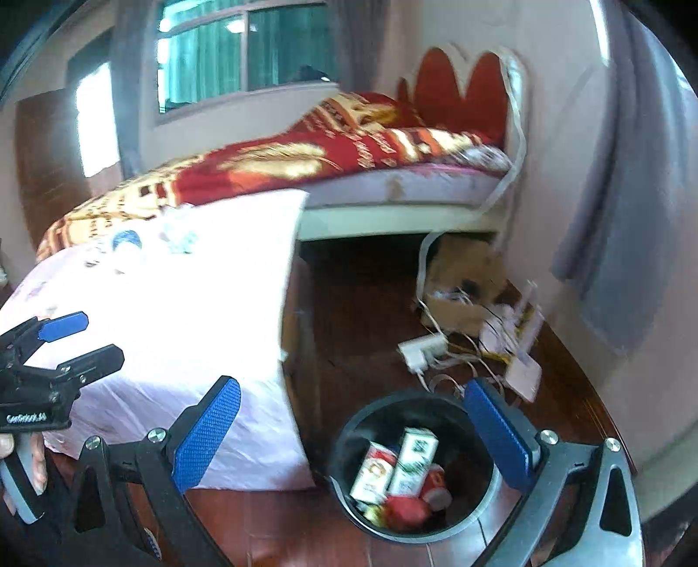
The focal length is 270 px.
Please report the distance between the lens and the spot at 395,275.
42.9 in.
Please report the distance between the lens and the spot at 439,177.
27.7 in.
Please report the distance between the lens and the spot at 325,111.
53.4 in.
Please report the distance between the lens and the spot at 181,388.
8.0 in.
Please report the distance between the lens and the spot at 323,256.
48.2 in.
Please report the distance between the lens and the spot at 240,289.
10.8 in.
